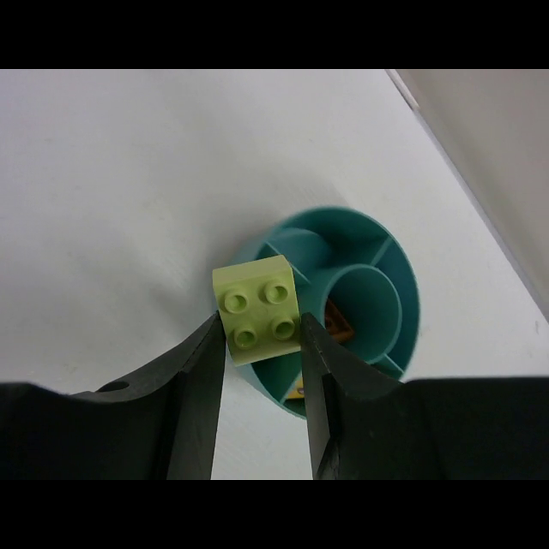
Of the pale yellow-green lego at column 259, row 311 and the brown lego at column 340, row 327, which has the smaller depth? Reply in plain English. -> I'd say the pale yellow-green lego.
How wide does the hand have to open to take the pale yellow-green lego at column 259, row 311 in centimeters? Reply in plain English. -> Best guess: 3.1 cm.
